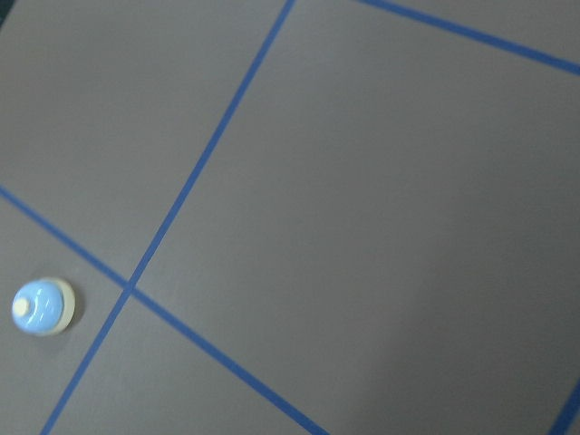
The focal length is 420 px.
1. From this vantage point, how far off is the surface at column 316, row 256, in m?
Roughly 0.425 m.
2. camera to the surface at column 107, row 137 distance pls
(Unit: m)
Roughly 0.512 m.
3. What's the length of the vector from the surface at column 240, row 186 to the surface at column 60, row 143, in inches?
Roughly 10.0 in.
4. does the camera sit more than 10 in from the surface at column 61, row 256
Yes.
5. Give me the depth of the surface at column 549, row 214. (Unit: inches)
Roughly 14.7 in.
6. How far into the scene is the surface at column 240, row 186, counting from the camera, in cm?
Roughly 45.7 cm.
